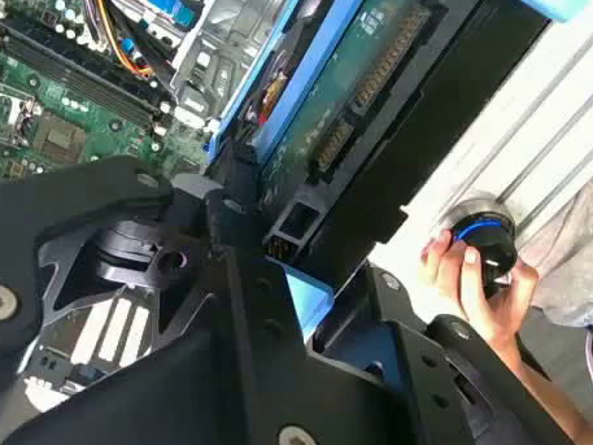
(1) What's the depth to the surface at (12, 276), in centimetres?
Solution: It's roughly 6.7 cm from the lens.
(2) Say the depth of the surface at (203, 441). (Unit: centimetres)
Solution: It's about 6.5 cm away.
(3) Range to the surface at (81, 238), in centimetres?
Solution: About 8.8 cm.
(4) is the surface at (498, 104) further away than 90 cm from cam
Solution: Nope.
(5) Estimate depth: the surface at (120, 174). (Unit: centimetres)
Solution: Maybe 10.3 cm.
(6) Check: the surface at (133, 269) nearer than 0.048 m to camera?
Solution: Nope.
